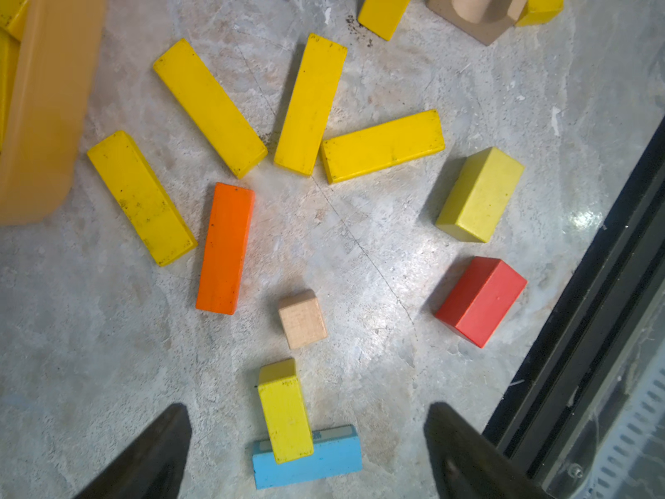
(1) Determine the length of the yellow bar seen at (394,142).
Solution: 9.2 cm
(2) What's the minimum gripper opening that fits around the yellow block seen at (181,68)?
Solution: 2.9 cm
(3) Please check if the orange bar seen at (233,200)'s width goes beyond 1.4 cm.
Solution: Yes
